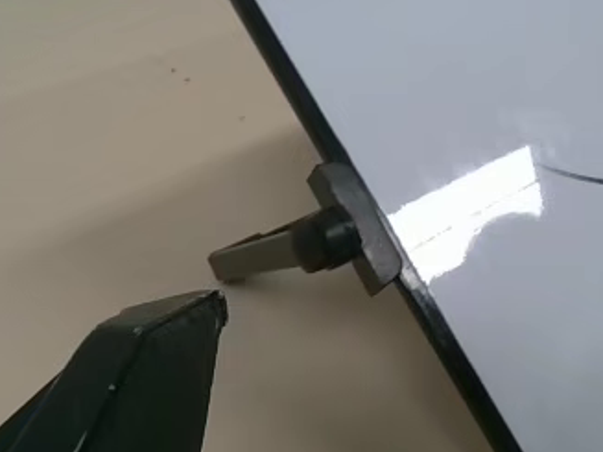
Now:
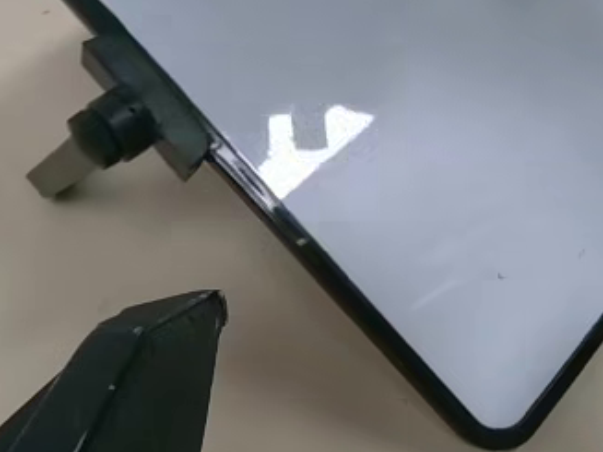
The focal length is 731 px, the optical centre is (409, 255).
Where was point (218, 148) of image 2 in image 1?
[405, 270]
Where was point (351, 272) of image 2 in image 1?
[502, 407]
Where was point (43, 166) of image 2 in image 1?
[228, 254]
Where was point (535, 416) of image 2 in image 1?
out of view
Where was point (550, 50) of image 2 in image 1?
out of view
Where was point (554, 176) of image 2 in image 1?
out of view
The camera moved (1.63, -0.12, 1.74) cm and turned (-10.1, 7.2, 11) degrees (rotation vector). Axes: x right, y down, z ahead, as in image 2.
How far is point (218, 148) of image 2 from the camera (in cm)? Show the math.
In image 1: (405, 270)
Lens distortion: small
With the camera's turn undone = (405, 270) rotated by (10.1, -7.2, -11) degrees = (303, 150)
Disparity in x = 303 − 218 = 85 px
Pixels from centre = 303 − 409 = -106 px
Depth = (focal length × move right − pixels from centre × move ahead) ÷ disparity = (731 × 1.63 − (-106) × 1.74) ÷ 85 = (1191.53 − (-184.44)) ÷ 85 = 1375.97 ÷ 85 = 16.2 cm
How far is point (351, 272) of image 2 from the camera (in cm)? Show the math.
In image 1: (502, 407)
Lens distortion: small
With the camera's turn undone = (502, 407) rotated by (10.1, -7.2, -11) degrees = (423, 265)
Disparity in x = 423 − 351 = 72 px
Pixels from centre = 423 − 409 = 14 px
Depth = (focal length × move right − pixels from centre × move ahead) ÷ disparity = (731 × 1.63 − 14 × 1.74) ÷ 72 = (1191.53 − 24.36) ÷ 72 = 1167.17 ÷ 72 = 16.2 cm
